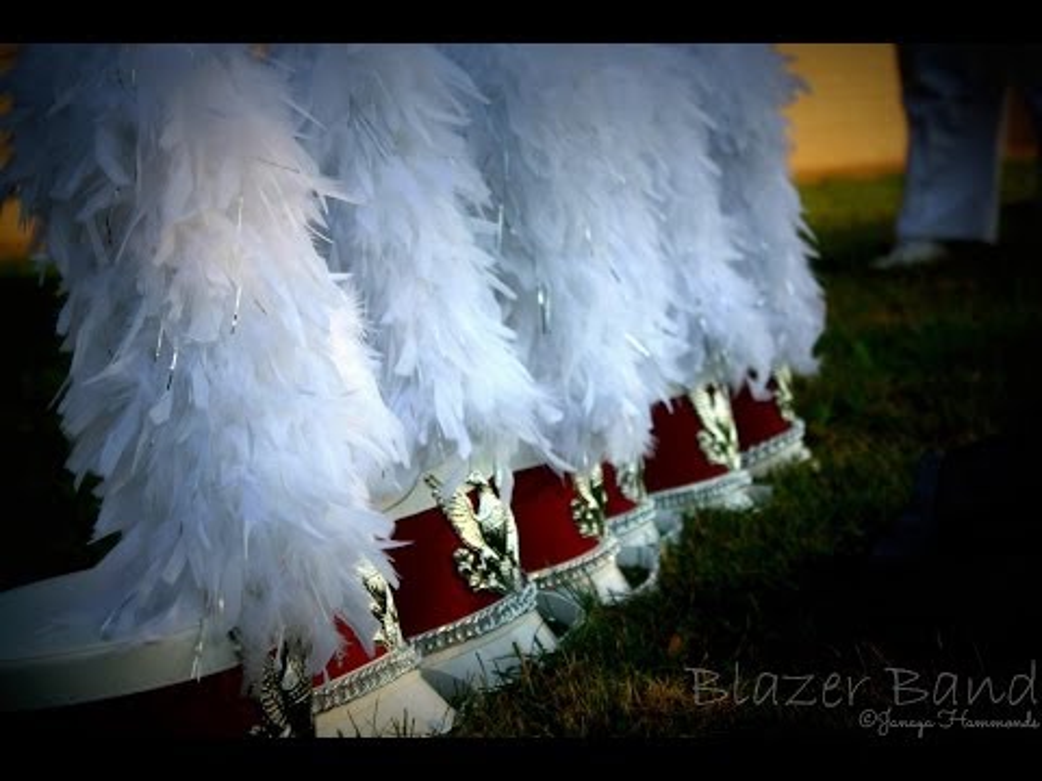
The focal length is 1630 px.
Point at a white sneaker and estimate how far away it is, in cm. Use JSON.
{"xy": [912, 254], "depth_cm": 378.8}
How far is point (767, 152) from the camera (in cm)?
197.1
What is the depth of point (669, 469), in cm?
194.7
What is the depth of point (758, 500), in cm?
200.7
